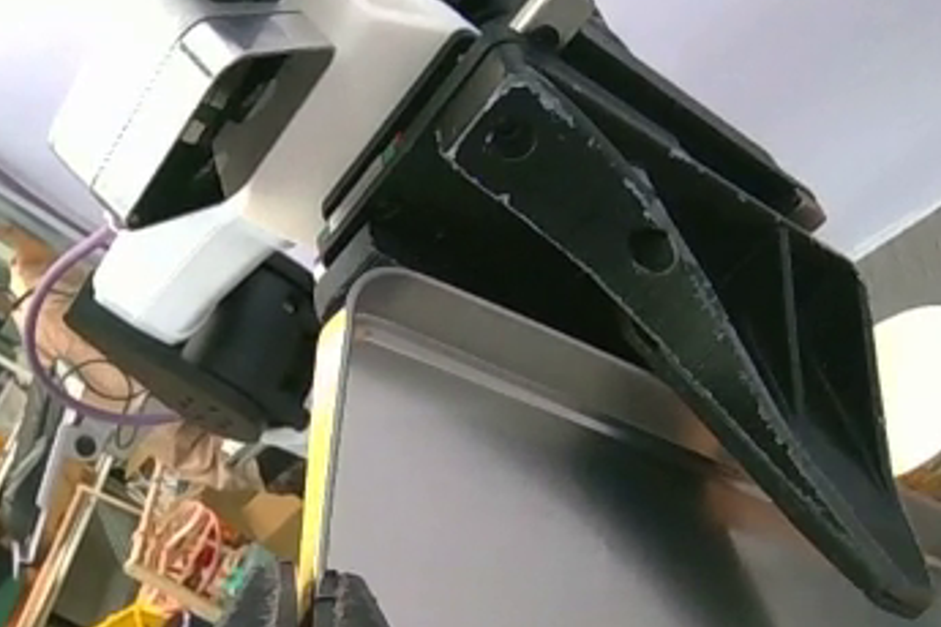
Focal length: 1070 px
> Tell me the distance from the viewpoint to the tray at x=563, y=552. Reply in plain English.
Along the camera's viewing axis, the tray is 18.4 cm out.
> Looking at the image, is the tray situated on the gripper's left or right? Reply in plain English.
The tray lies to the gripper's right.
